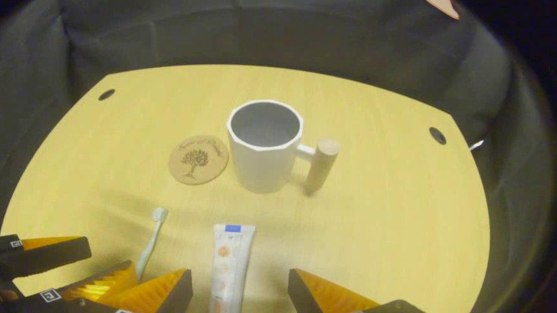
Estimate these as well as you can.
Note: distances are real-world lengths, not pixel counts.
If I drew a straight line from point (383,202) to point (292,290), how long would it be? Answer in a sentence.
Point (292,290) lies at a distance from point (383,202) of about 199 mm.

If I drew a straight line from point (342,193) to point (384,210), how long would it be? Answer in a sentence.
Point (384,210) lies at a distance from point (342,193) of about 68 mm.

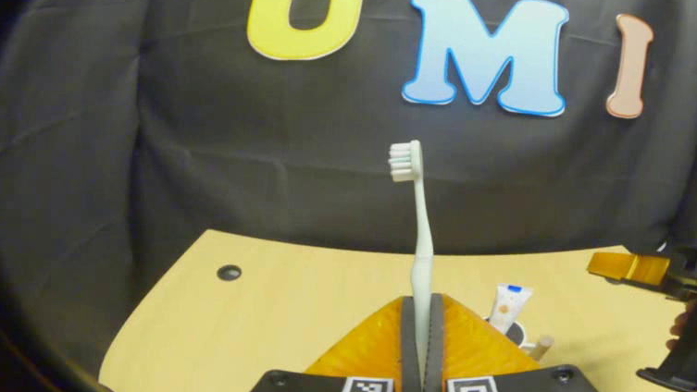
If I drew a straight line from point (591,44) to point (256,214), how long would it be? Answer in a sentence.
Point (256,214) lies at a distance from point (591,44) of about 1070 mm.

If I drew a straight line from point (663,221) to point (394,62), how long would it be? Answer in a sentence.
Point (394,62) lies at a distance from point (663,221) of about 1114 mm.

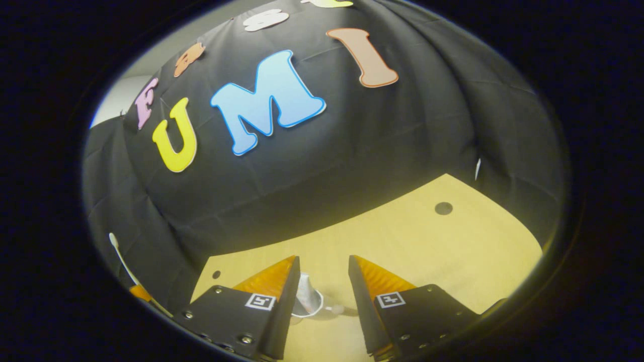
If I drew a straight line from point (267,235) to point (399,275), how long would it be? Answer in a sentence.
Point (399,275) lies at a distance from point (267,235) of about 528 mm.

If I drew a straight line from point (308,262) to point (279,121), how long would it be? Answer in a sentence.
Point (279,121) lies at a distance from point (308,262) of about 466 mm.

